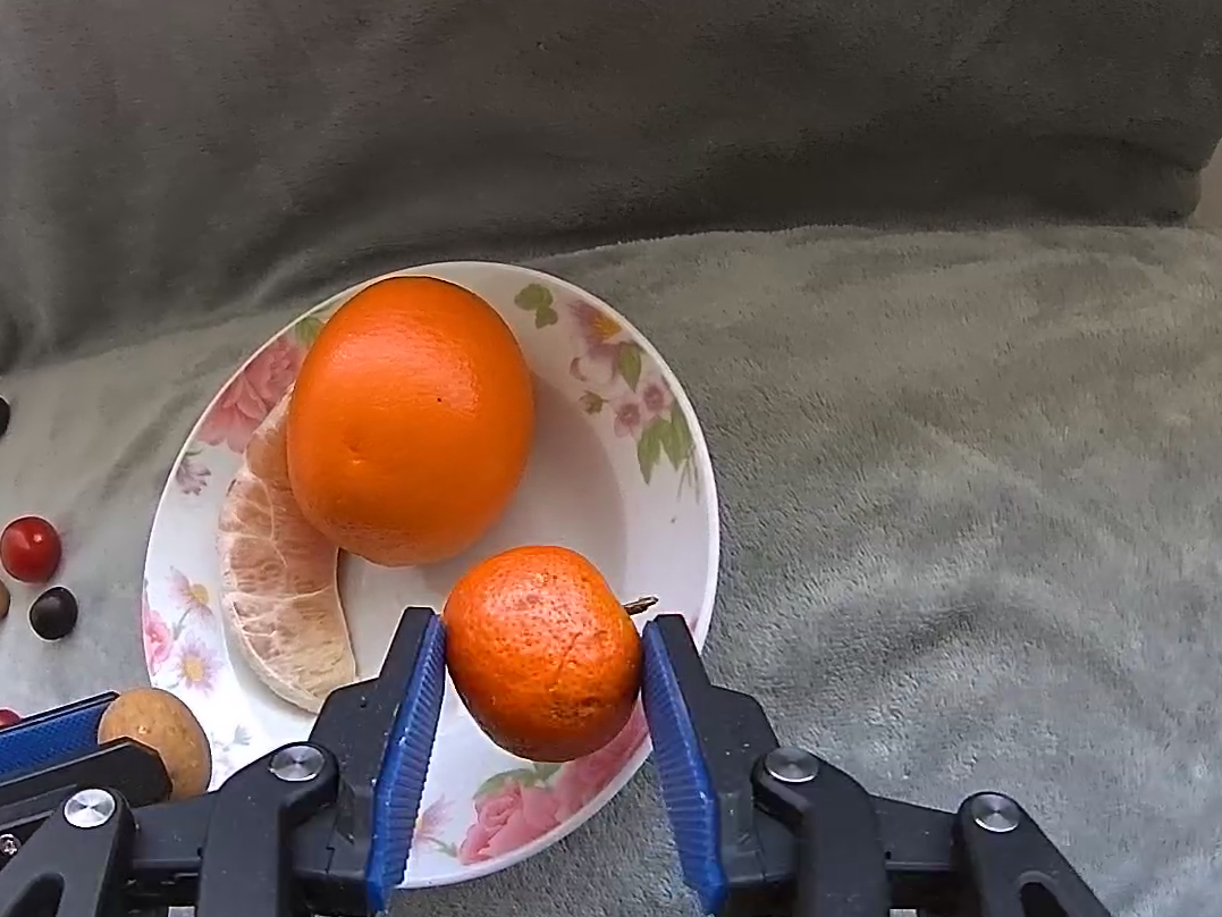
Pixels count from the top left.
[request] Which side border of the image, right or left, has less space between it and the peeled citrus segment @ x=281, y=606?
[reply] Left.
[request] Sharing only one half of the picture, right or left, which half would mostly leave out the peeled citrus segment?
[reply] Right.
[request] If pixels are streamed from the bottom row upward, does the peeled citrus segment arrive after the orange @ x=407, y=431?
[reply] No.
